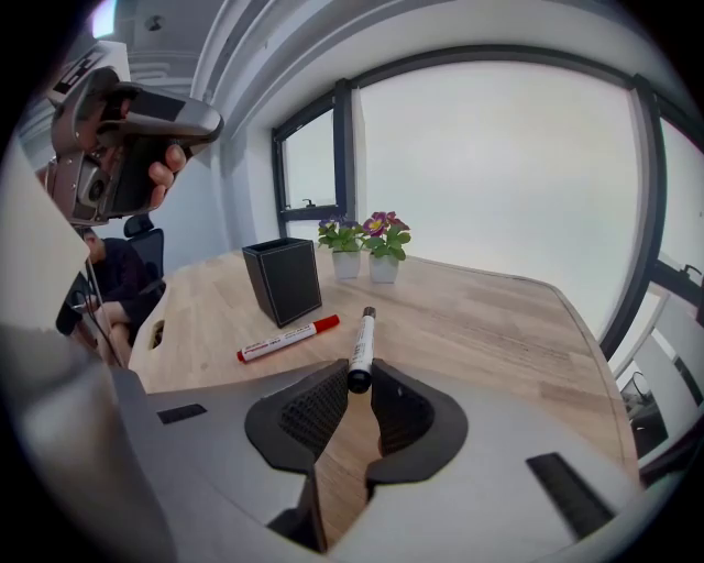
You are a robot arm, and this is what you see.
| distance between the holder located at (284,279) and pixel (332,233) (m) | 0.161 |
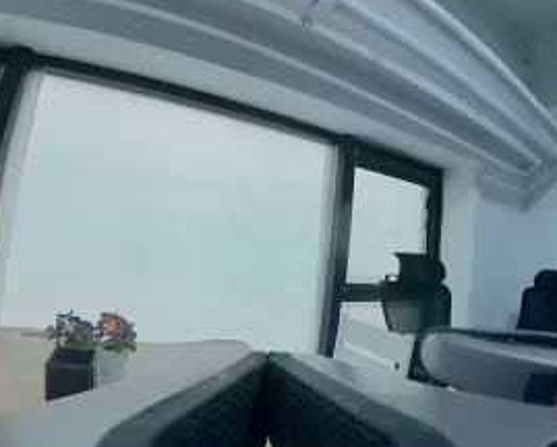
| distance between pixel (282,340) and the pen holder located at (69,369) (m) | 1.247 |
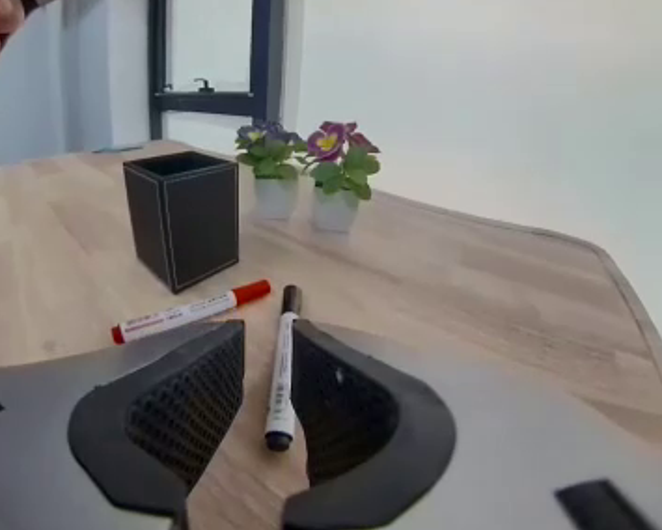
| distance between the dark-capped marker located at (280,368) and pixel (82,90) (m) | 2.236 |
